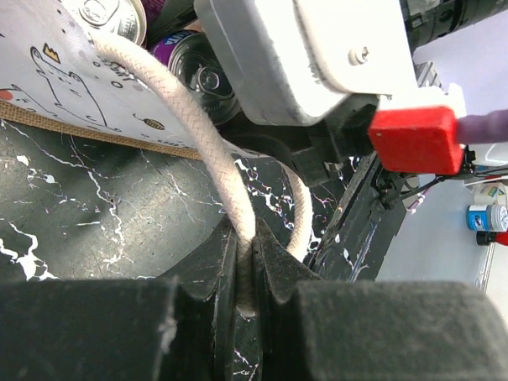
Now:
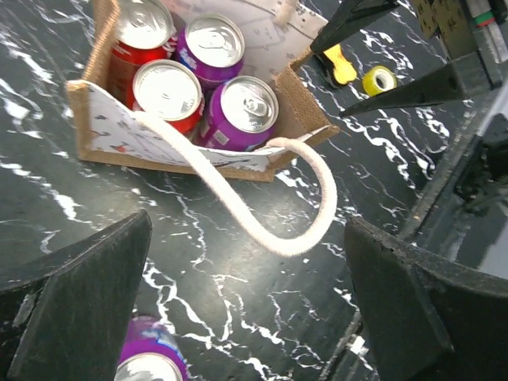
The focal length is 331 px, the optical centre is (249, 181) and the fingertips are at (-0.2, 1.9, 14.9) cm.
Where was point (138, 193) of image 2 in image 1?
[25, 163]
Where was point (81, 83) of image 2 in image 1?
out of view
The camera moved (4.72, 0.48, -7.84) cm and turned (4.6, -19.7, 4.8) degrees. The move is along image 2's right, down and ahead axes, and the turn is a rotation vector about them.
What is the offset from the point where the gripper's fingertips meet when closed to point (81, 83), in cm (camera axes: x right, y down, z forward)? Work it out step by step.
Same point in image 1: out of view, so can't triangulate
Depth by eye ≈ 21.2 cm
Right of the camera ≈ -10.9 cm
Down from the camera ≈ -6.4 cm
From the fingertips = (right, down, depth) − fingertips = (-10.9, -6.4, 21.2) − (-0.2, 1.9, 14.9) = (-10.7, -8.3, 6.3) cm
Between the fingers? no
